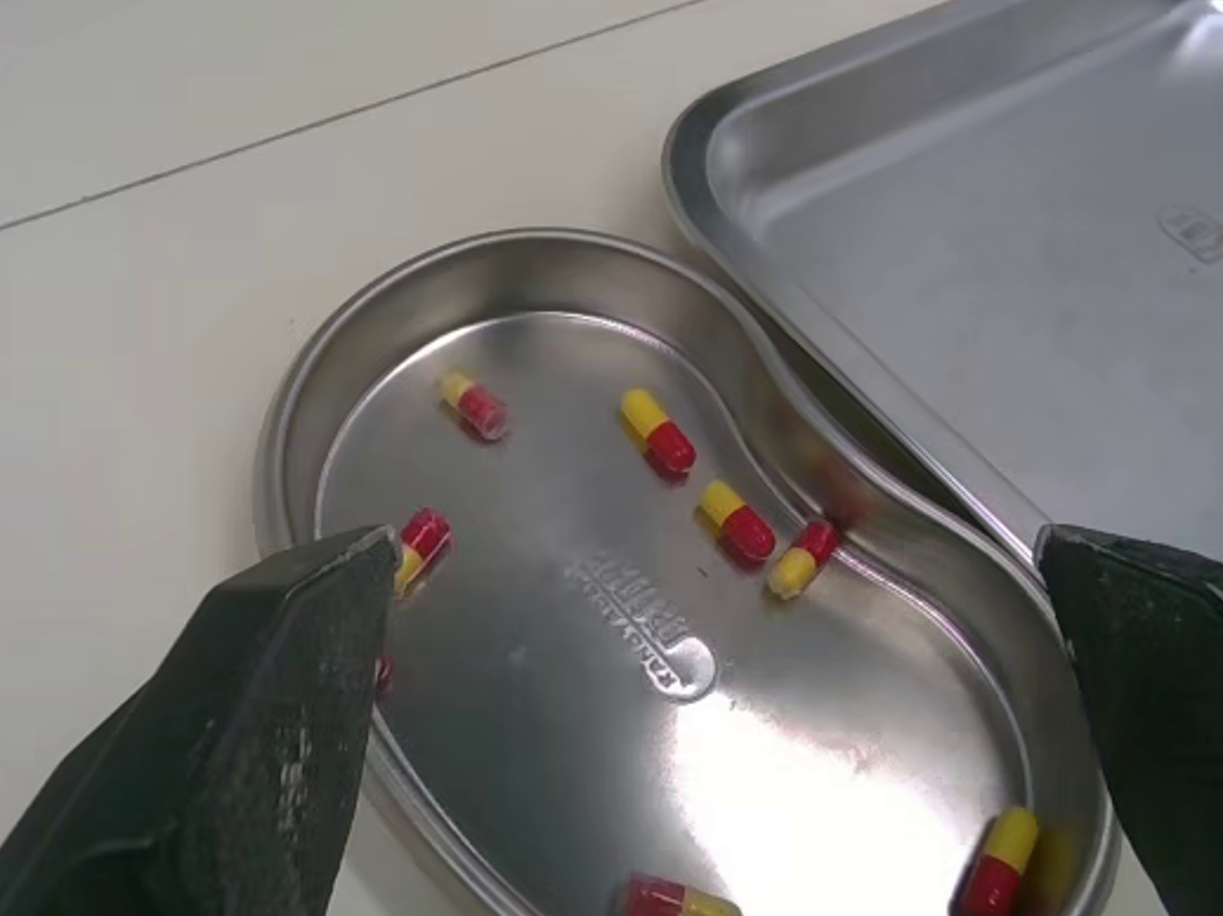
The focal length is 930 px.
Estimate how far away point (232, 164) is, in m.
0.256
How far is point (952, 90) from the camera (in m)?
0.295
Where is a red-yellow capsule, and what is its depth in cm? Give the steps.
Location: (737, 525)
Edges: (704, 493), (769, 559)
Size in pixels = √((769 - 704)² + (559 - 493)²) = 93 px
Physical size ≈ 2.0 cm
Depth = focal length · physical size / size in pixels = 930 · 2.0 / 93 = 20.0 cm
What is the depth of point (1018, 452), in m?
0.223
